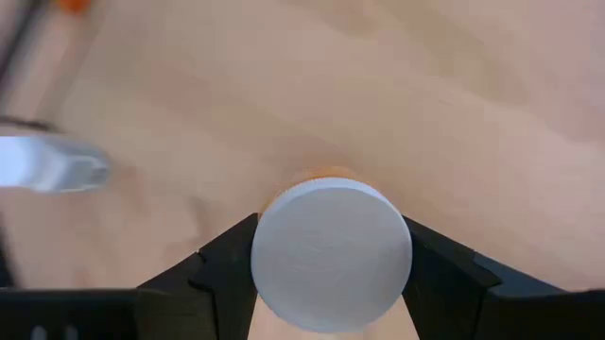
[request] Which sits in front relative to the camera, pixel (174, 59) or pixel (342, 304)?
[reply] pixel (342, 304)
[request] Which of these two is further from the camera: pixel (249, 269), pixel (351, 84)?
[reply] pixel (351, 84)
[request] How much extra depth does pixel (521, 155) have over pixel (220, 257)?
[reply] 9.3 cm
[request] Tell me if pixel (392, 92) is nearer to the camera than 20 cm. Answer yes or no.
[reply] yes
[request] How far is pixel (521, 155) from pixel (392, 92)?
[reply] 7.7 cm
